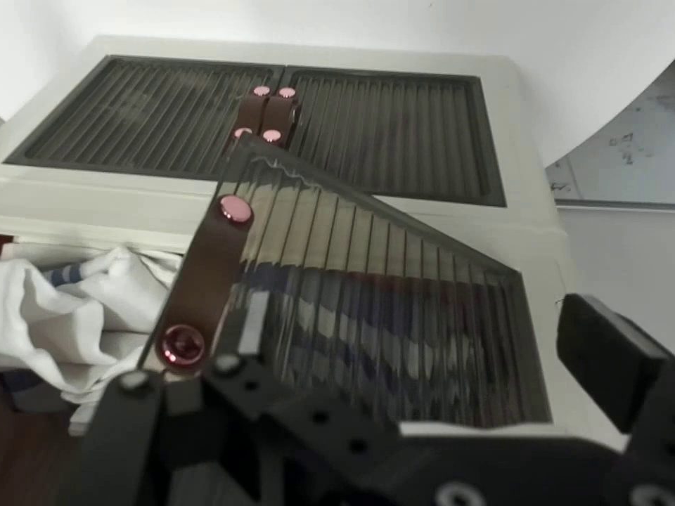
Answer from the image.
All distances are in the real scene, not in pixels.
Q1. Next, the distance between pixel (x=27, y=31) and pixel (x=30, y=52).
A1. about 25 millimeters

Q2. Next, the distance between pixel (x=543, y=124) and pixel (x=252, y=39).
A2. about 350 millimeters

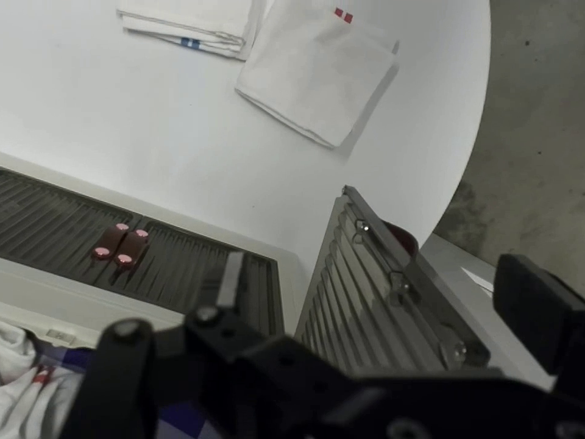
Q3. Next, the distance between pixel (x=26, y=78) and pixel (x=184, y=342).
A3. about 618 millimeters

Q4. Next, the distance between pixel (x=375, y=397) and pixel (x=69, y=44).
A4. about 638 millimeters

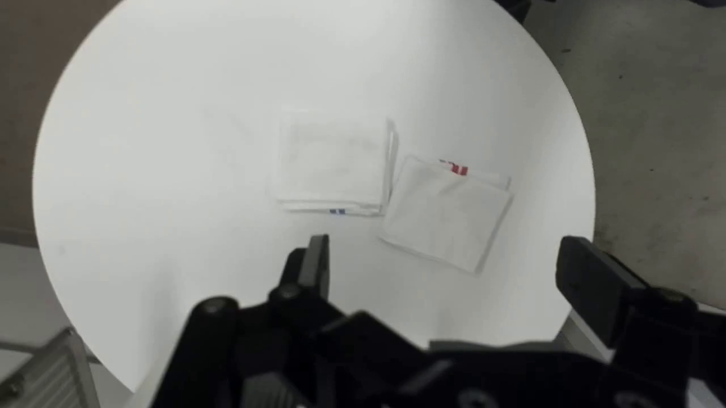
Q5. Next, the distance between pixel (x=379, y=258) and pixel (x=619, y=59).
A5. about 1170 millimeters

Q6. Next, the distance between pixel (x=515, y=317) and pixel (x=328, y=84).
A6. about 503 millimeters

